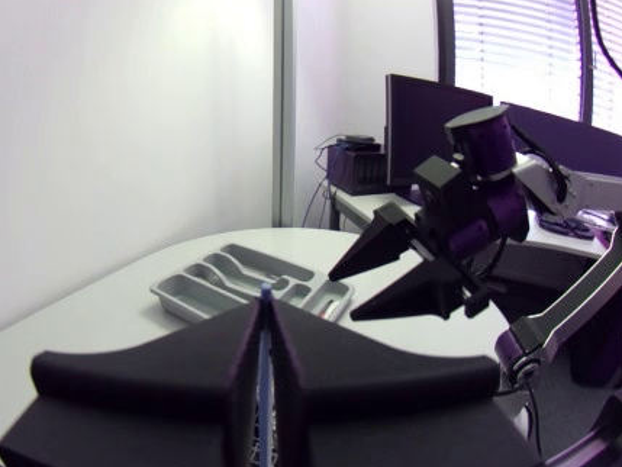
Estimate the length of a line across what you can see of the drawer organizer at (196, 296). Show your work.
Real size ~ 38.9 cm
Edges: (152, 284), (329, 281)
Apparent size = sqrt((329 - 152)**2 + (284 - 281)**2) = 177 px
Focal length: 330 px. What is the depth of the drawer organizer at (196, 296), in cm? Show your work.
Depth = focal length * real size / apparent size = 330 * 38.9 / 177 = 72.5 cm
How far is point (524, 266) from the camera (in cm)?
181.6
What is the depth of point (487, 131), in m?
0.221
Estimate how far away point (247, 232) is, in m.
1.080
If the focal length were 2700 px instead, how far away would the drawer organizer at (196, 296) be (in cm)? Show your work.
Depth = focal length * real size / apparent size = 2700 * 38.9 / 177 = 593.4 cm
